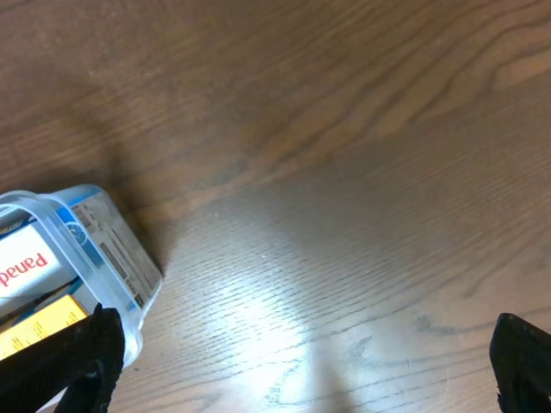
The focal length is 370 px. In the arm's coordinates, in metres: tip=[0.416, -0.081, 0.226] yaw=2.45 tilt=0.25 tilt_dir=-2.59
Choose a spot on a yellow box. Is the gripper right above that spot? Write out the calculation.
Yellow box: at (63, 313)
Going straight down, the gripper lands at: (286, 191)
Error right in the image ~ -0.151 m
Error up in the image ~ -0.068 m
Image right, in the arm's axes = (cos(yaw), sin(yaw)) = (cos(2.45), sin(2.45)) = (-0.770, 0.638)
Image up, in the arm's axes = (-sin(yaw), cos(yaw)) = (-0.638, -0.770)
Move = error right * image right + error up * image up = -0.151 * (-0.770, 0.638) + (-0.068) * (-0.638, -0.770) = (0.160, -0.044) m
Goal = tip + move = (0.416, -0.081) + (0.160, -0.044) = (0.576, -0.125) m
Distance to move = sqrt(0.160**2 + (-0.044)**2) = 0.166 m
Lined up (within 0.02 m)? 0.166 >= 0.02, so no
